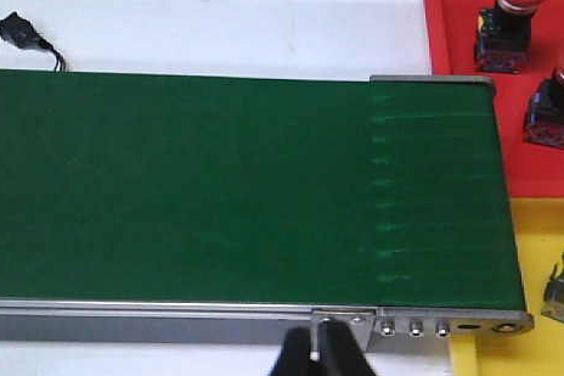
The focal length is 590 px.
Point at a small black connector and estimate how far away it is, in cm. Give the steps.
Position in the image: (16, 31)
Edge pixels: (2, 21), (66, 64)
Span in the image = √((66 − 2)² + (64 − 21)²) = 77 px
True span ≈ 6.2 cm
Depth = focal length × true span ÷ span in the image = 590 × 6.2 ÷ 77 = 47.5 cm
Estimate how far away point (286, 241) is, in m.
0.319
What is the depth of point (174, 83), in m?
0.367
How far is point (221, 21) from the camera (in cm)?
48.8
